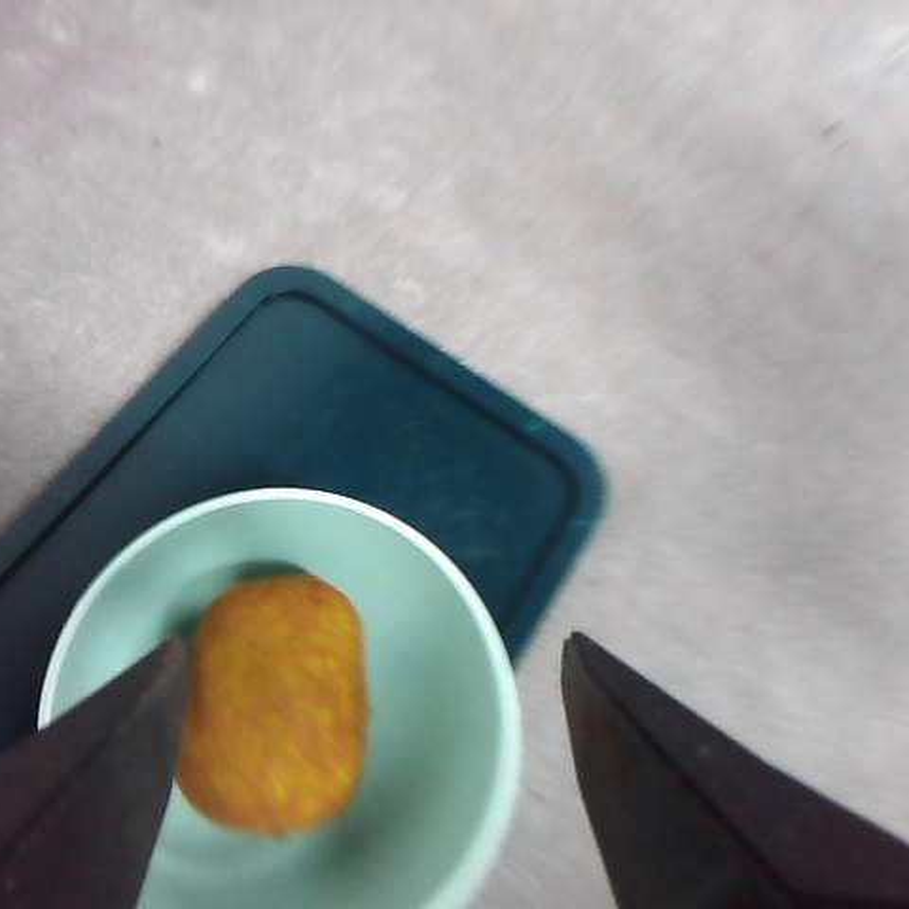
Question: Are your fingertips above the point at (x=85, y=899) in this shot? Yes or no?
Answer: Yes.

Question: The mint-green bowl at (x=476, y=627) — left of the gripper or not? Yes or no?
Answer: No.

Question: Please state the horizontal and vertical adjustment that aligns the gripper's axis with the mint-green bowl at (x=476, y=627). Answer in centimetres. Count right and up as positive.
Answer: [2.7, -5.9]

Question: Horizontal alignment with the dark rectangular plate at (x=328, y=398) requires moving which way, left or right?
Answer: left

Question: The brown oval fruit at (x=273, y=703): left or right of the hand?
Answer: left

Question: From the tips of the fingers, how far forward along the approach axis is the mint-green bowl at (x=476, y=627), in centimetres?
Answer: 10.5

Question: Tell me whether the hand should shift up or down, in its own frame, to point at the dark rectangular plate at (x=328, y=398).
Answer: down

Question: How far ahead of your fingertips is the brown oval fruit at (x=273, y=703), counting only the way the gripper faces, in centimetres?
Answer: 8.8

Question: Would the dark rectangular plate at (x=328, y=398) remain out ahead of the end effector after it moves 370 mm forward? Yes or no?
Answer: No.

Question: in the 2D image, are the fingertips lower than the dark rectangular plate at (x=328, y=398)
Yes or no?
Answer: Yes.

